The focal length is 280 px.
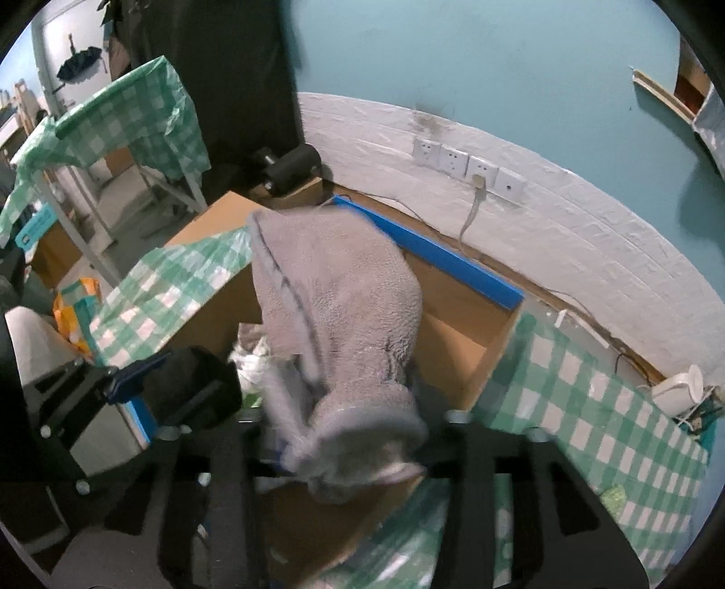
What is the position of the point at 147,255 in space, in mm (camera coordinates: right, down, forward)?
(-361, -67, 399)

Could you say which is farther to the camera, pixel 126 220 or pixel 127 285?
pixel 126 220

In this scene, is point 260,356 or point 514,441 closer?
point 514,441

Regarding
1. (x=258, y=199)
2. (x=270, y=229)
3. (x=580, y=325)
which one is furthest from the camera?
(x=258, y=199)

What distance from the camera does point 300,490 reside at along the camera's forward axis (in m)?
0.22

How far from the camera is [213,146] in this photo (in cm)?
73.1

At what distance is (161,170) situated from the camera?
2.033ft

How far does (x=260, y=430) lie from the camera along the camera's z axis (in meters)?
0.07

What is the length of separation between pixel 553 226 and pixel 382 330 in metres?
0.73

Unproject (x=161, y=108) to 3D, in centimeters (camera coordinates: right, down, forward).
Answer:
(-42.9, -41.8, 41.7)

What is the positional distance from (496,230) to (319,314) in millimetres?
779

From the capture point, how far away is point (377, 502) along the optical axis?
0.698 feet

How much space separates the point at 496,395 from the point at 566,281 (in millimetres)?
635

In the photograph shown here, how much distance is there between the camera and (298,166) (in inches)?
35.88

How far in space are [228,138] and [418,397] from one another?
96.5 cm

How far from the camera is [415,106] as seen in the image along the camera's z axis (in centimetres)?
62.1

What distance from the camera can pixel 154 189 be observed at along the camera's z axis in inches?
49.32

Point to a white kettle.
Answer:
[678, 390]

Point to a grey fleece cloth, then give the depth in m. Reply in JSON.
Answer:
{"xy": [335, 295], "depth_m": 0.122}
